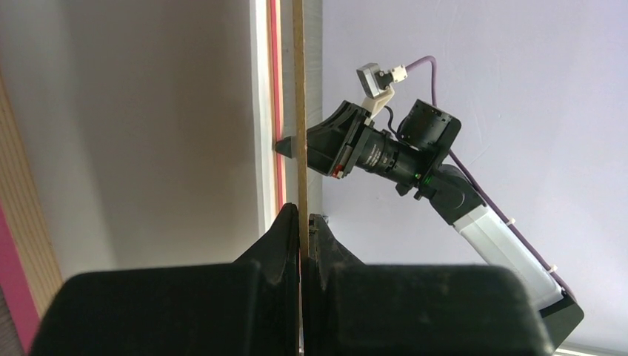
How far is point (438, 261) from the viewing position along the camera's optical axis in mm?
833

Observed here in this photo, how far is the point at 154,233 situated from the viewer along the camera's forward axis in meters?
0.245

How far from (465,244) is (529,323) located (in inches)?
33.96

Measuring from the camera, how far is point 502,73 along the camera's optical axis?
664 millimetres

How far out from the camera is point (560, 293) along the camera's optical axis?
0.442 metres

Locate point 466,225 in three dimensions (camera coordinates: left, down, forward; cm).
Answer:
(-21.4, 6.5, 44.6)

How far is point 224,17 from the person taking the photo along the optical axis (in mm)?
310

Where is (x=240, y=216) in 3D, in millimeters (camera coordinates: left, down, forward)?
(87, 44, 376)

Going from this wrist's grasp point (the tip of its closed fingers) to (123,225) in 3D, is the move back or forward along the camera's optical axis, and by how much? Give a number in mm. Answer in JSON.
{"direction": "forward", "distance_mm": 66}

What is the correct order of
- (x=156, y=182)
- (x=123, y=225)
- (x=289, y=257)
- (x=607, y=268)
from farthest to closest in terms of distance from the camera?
(x=607, y=268) > (x=156, y=182) > (x=123, y=225) > (x=289, y=257)

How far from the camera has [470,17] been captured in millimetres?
644

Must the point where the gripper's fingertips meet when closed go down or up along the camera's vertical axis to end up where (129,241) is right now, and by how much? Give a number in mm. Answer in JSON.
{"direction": "down", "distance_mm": 25}

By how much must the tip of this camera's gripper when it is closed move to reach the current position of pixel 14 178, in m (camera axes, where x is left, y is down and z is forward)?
(0.140, -0.019, 0.002)

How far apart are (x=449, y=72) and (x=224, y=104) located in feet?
1.805

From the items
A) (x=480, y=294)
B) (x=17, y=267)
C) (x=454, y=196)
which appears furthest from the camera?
(x=454, y=196)

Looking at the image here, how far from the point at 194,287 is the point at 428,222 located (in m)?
0.838

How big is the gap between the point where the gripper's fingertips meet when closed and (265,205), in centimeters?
30.3

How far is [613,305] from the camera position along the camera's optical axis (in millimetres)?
754

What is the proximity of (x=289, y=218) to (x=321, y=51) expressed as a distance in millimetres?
643

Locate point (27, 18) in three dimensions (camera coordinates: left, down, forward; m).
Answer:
(0.136, -0.076, 0.151)

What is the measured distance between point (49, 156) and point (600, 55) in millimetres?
857

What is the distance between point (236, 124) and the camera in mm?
351

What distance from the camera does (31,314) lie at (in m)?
0.162

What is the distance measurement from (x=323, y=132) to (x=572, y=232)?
26.71 inches

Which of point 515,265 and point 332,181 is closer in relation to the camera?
point 515,265

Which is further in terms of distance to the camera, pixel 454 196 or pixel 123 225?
pixel 454 196

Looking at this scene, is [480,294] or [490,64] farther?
[490,64]
